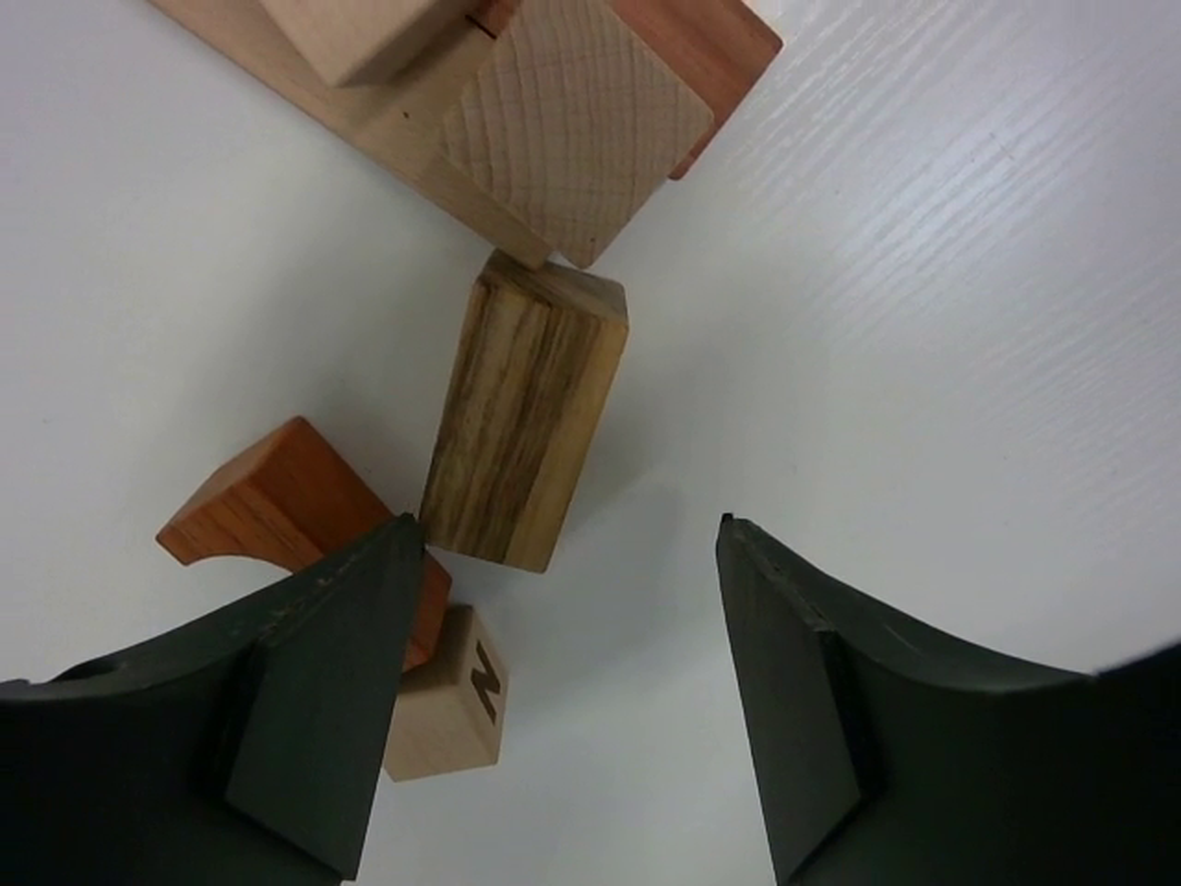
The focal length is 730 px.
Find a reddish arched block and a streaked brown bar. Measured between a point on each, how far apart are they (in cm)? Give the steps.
Reddish arched block: at (275, 495), depth ≈ 15.0 cm
Streaked brown bar: at (523, 407), depth ≈ 13.9 cm
Gap in the image plane ≈ 5.6 cm
Depth gap = 15.0 - 13.9 = 1.1 cm
Distance = √(gap in the image plane² + depth gap²) = √(5.6² + 1.1²) = 5.7 cm
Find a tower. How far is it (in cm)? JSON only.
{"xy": [554, 111], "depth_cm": 10.1}
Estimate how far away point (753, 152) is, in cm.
14.4
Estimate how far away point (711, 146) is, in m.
0.144
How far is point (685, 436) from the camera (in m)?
0.174
